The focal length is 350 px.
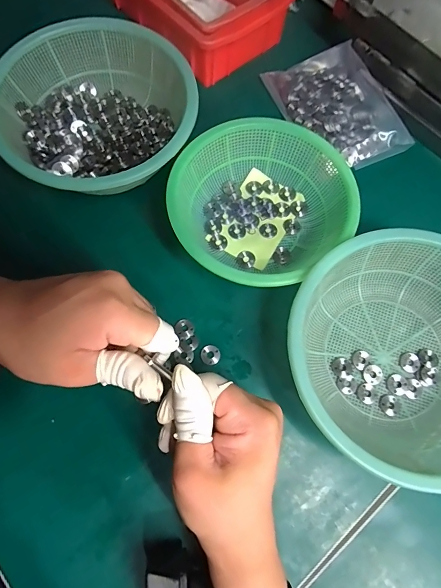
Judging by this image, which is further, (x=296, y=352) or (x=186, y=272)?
(x=186, y=272)

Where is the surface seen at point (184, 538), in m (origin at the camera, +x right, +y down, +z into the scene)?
(-0.027, 0.183, 0.265)

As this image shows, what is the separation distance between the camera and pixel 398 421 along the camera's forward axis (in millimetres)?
298

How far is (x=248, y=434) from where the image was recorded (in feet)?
0.704

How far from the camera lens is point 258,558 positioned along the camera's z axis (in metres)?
0.211

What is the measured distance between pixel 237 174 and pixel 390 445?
288 mm

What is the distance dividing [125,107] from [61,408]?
318mm

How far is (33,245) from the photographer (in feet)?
1.176

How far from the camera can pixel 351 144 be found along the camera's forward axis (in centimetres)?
38.0

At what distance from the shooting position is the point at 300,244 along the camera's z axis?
0.352 m

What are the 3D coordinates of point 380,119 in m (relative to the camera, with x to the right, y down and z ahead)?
(0.178, -0.195, 0.396)

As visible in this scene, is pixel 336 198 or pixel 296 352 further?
pixel 336 198

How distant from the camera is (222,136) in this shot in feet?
1.087

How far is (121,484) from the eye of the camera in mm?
281

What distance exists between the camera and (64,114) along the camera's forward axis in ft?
1.224

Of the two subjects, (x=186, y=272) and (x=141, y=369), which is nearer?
(x=141, y=369)

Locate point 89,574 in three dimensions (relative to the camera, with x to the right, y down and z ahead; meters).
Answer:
(-0.096, 0.205, 0.260)

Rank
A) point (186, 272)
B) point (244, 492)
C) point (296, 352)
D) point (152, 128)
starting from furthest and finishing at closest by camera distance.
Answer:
1. point (152, 128)
2. point (186, 272)
3. point (296, 352)
4. point (244, 492)

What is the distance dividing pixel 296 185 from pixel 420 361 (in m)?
0.205

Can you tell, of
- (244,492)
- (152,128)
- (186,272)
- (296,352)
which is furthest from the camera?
(152,128)

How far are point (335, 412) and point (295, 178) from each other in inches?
8.97

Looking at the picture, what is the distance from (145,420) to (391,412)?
0.683 feet

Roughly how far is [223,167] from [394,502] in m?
0.334
